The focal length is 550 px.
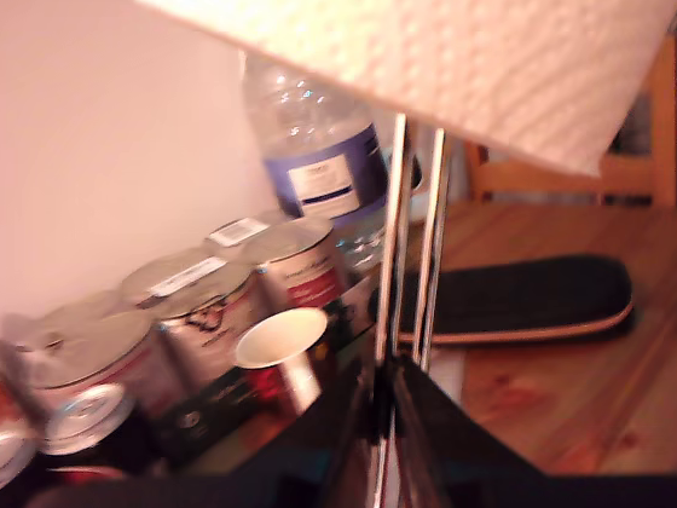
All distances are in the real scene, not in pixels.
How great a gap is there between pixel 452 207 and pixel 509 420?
0.473 metres

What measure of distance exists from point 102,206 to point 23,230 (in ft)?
0.266

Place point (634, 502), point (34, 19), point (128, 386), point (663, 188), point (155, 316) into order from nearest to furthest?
point (634, 502), point (128, 386), point (155, 316), point (34, 19), point (663, 188)

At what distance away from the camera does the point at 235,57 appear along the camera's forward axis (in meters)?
0.702

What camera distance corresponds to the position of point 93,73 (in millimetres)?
607

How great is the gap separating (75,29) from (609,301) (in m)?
0.588

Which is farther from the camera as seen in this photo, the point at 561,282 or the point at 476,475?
the point at 561,282

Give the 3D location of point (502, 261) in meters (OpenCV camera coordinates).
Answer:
(0.190, 0.009, 0.628)

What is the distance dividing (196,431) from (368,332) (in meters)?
0.198

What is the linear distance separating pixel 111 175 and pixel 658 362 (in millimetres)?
574

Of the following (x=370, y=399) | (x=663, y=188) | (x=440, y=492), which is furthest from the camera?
(x=663, y=188)

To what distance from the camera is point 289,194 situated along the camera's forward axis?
69.2 centimetres

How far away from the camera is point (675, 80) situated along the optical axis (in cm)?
64.7

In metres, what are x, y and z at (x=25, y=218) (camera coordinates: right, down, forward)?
(-0.326, -0.037, 0.589)

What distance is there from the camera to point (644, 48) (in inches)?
2.78

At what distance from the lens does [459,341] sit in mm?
483

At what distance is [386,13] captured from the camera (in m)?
0.067

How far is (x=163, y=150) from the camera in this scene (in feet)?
2.179

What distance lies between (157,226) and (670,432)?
1.845ft

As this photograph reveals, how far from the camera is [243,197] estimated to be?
2.420 ft

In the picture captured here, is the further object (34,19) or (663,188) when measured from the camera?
(663,188)

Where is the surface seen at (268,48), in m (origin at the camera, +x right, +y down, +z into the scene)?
(-0.009, -0.026, 0.070)

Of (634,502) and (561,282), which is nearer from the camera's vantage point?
(634,502)
